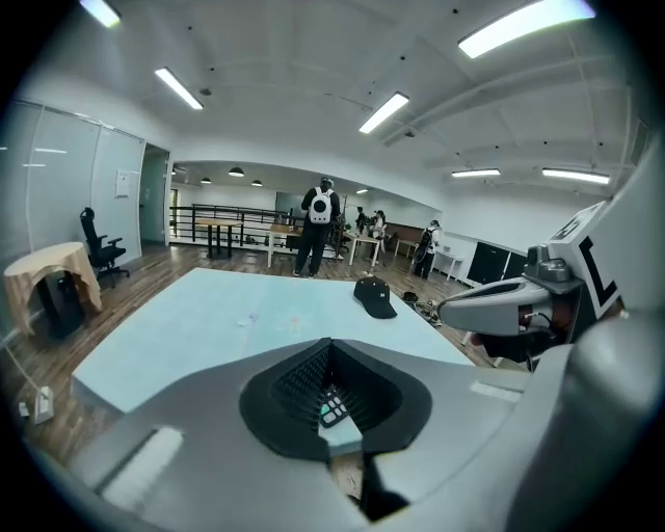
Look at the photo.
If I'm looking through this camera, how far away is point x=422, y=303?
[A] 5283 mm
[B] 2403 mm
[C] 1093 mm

[B] 2403 mm

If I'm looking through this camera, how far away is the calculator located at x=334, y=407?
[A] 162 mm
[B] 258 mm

[B] 258 mm

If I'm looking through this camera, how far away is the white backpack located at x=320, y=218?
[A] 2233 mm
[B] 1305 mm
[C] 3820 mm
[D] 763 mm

[A] 2233 mm

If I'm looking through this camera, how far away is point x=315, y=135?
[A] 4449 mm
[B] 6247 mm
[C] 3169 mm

[C] 3169 mm

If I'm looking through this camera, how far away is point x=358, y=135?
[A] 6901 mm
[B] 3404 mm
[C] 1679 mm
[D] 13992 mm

[B] 3404 mm

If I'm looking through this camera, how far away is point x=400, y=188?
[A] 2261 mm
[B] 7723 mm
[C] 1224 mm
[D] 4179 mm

[D] 4179 mm

